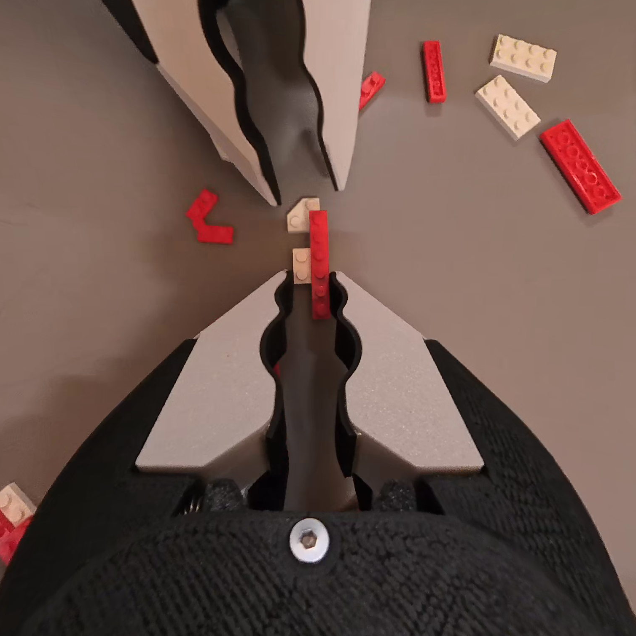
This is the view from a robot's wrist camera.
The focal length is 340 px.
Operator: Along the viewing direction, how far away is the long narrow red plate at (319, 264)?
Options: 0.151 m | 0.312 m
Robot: 0.151 m
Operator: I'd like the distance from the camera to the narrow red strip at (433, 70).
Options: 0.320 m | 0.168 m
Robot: 0.168 m
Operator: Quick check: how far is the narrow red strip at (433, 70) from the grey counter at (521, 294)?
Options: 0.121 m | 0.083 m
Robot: 0.121 m
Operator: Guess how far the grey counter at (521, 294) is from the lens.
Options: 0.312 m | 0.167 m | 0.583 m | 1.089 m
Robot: 0.167 m
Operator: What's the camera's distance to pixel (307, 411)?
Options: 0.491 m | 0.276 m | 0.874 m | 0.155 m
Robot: 0.155 m
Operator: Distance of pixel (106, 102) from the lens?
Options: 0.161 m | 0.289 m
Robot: 0.161 m
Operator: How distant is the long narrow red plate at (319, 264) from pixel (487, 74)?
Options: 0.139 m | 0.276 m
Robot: 0.139 m
